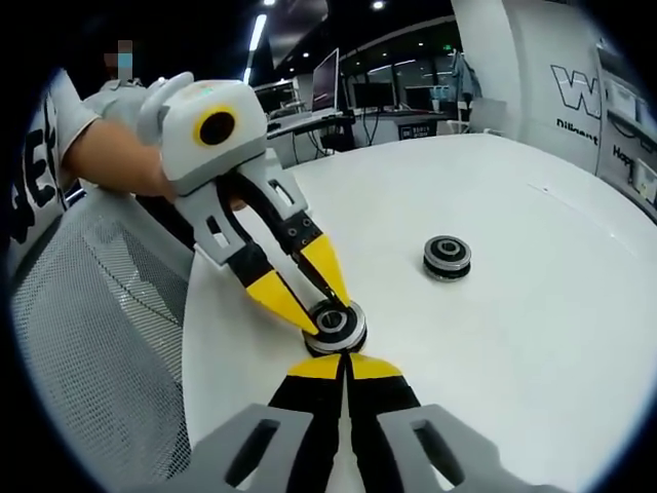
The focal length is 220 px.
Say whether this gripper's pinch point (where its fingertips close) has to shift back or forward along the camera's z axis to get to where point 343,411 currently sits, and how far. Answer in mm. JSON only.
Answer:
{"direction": "back", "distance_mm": 28}

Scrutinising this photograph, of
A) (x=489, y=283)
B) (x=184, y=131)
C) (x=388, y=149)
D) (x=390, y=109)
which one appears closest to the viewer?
(x=184, y=131)

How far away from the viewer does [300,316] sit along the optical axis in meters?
0.12

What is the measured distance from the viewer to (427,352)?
118 millimetres

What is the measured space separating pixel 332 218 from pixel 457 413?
24.5 cm

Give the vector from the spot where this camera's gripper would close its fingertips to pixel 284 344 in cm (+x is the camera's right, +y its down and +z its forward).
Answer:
(-4.2, 0.3, 1.7)

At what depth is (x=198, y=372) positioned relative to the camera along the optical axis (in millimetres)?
126

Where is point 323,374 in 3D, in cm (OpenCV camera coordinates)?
(-0.6, 5.5, 8.8)

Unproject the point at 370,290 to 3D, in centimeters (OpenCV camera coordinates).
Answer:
(2.6, 3.0, 17.0)

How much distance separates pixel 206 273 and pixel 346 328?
0.20 m

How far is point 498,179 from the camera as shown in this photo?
31.0 cm

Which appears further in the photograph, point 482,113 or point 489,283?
point 482,113

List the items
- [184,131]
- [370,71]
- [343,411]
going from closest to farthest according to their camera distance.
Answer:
[184,131] → [343,411] → [370,71]

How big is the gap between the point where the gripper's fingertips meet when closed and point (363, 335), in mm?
17

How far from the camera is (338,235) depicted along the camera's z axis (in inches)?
9.45

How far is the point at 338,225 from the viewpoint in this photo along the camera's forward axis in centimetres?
25.7

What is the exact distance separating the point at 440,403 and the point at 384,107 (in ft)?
9.94

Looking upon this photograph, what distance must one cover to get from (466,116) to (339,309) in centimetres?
267.0

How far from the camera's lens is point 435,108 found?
1979mm

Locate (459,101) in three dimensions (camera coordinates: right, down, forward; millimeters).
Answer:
(1297, -1618, 1623)

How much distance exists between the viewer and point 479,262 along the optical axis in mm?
168

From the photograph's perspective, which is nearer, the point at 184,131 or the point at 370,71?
the point at 184,131

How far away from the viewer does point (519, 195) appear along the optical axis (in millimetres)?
253

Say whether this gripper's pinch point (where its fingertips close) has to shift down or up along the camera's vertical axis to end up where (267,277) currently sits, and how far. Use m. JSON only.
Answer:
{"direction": "up", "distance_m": 0.047}

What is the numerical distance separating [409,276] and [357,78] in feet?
16.90

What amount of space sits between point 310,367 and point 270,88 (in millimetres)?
5478
